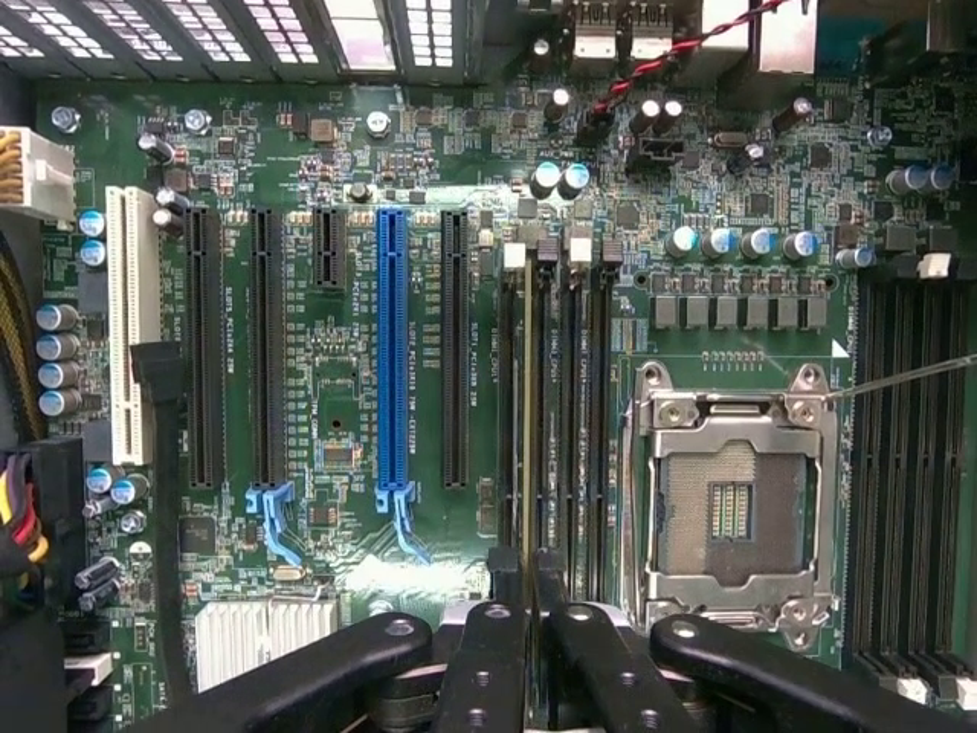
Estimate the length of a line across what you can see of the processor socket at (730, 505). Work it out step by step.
True span ≈ 6.8 cm
Opposite edges: (648, 505), (835, 507)
Apparent span = √((835 − 648)² + (507 − 505)²) = 187 px
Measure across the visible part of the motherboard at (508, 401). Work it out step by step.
True span ≈ 25.8 cm
Opposite edges: (43, 404), (823, 399)
Apparent span = √((823 − 43)² + (404 − 399)²) = 780 px
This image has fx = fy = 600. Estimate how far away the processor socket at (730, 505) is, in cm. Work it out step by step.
Depth = focal length × true span ÷ apparent span = 600 × 6.8 ÷ 187 = 21.8 cm
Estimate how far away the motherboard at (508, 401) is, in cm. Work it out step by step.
Depth = focal length × true span ÷ apparent span = 600 × 25.8 ÷ 780 = 19.8 cm
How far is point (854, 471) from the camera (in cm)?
21.1
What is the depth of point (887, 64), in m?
0.198
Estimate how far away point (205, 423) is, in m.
0.196
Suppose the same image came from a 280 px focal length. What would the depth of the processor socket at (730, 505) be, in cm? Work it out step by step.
Depth = focal length × true span ÷ apparent span = 280 × 6.8 ÷ 187 = 10.2 cm
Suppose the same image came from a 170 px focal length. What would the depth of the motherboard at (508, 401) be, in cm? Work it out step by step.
Depth = focal length × true span ÷ apparent span = 170 × 25.8 ÷ 780 = 5.6 cm
